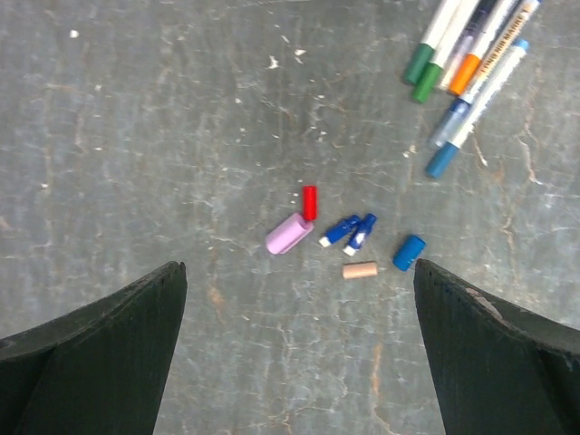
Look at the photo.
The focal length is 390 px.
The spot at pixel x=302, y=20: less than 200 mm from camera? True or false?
false
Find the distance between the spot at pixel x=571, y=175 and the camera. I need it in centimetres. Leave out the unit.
30.9
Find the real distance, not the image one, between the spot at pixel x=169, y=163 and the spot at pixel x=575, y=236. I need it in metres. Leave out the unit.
0.369
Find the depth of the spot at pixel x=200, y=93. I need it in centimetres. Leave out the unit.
36.7
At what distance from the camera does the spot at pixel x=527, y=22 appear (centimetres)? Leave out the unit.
29.8
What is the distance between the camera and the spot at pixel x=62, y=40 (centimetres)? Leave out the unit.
38.9
